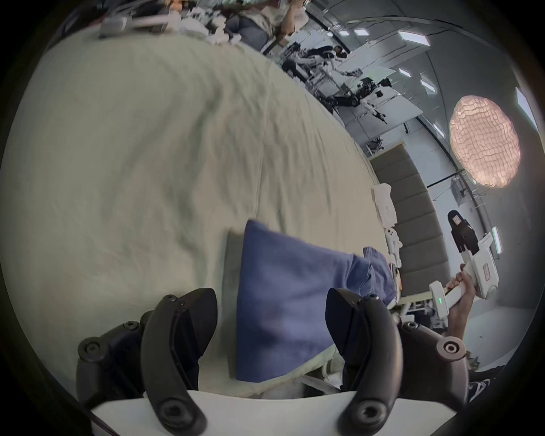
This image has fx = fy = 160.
Measured from the camera, point (x=249, y=161) is 0.19 m away.
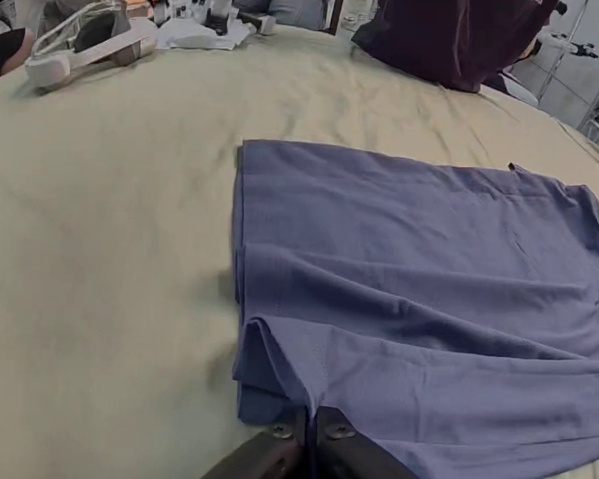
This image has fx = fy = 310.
Measured from the camera, point (x=332, y=52) is 0.61 m away.
